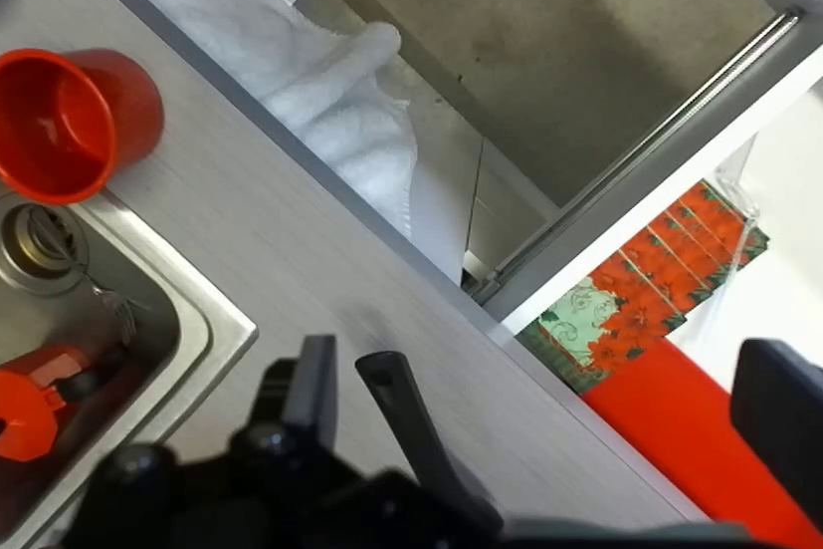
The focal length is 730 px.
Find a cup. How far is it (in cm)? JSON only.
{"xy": [139, 110], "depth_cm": 45.2}
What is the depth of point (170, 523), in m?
0.096
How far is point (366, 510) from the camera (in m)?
0.092
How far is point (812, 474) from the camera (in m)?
0.133
